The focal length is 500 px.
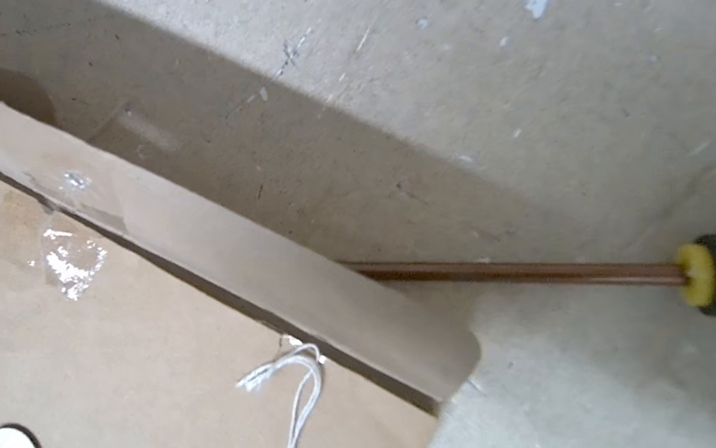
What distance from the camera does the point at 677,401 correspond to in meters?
0.14

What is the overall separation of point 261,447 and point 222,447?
0.01 meters

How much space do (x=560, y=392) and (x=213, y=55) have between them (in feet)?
0.45

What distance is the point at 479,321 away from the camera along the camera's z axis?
14.7 centimetres

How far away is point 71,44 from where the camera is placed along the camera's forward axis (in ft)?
0.51

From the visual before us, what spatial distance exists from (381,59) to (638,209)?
0.08 m

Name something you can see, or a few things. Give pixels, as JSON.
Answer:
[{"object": "string", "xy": [301, 407]}]

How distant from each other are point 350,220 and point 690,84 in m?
0.09

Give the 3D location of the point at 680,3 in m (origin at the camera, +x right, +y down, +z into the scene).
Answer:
(0.079, -0.052, 0.137)

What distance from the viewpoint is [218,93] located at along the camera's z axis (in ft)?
0.50

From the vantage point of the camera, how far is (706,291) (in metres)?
0.13

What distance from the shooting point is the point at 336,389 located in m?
0.15

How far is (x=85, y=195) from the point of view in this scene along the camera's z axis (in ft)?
0.50

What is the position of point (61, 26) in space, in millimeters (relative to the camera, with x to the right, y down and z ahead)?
(-102, -64, 156)

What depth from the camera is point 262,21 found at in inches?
5.86
